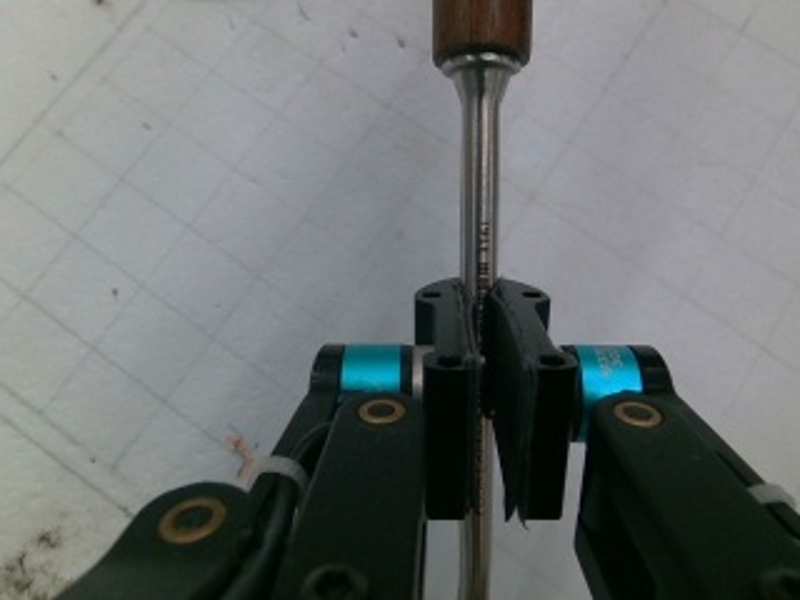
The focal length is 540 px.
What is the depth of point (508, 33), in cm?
8.6
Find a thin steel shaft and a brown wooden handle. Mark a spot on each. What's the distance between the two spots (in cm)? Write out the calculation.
Thin steel shaft: at (481, 71), depth ~ 8.7 cm
Brown wooden handle: at (478, 26), depth ~ 8.5 cm
Difference across the image ~ 0.6 cm
Depth difference = 8.7 - 8.5 = 0.2 cm
Straight-line distance = sqrt(difference across the image**2 + depth difference**2) = sqrt(0.6**2 + 0.2**2) = 0.6 cm
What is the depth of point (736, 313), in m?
0.143
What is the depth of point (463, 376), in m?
0.077
